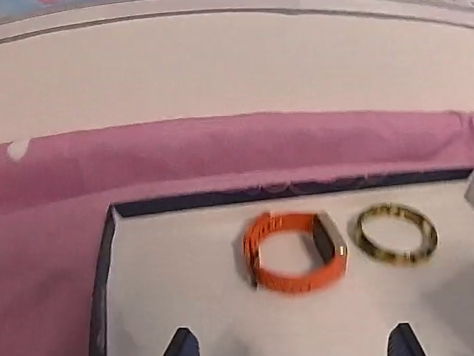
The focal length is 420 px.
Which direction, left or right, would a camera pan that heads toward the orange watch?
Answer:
right
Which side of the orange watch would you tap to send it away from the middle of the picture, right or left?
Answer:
left
